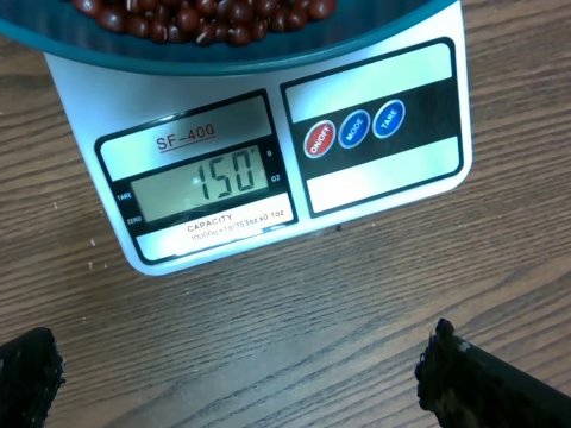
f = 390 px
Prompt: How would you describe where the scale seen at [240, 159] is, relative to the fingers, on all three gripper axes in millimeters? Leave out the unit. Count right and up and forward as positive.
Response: [-3, 24, 77]

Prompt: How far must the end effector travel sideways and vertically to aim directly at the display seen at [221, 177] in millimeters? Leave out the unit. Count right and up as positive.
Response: [-10, 17]

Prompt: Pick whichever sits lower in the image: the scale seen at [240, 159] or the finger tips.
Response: the finger tips

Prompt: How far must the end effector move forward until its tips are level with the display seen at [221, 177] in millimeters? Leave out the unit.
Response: 75

